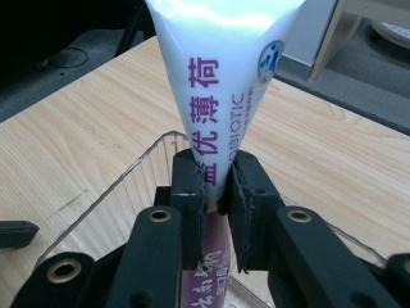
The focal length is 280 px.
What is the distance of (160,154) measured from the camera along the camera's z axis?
0.482 feet

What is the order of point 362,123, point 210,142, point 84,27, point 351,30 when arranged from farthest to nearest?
point 351,30
point 84,27
point 362,123
point 210,142

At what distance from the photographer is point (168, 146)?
0.148 m

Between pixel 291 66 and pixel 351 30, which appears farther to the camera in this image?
pixel 351 30

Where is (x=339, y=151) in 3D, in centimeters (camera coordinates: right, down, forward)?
(13.7, -0.2, 29.4)

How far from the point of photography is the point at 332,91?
130.0 cm

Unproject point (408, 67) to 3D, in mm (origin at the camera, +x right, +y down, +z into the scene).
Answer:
(1008, -431, 1441)

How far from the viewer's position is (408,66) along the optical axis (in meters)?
1.447

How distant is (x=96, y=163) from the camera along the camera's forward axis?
0.271m

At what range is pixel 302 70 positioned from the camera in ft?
4.445

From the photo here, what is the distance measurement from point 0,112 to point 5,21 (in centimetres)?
38.5

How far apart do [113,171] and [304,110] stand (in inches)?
8.85

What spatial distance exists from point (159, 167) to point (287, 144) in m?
0.185

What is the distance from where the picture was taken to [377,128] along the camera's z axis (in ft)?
1.039

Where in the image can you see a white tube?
(223, 82)

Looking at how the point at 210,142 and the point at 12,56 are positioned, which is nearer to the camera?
the point at 210,142

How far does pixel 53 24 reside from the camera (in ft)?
4.106

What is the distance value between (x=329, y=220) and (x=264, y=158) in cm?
8.1
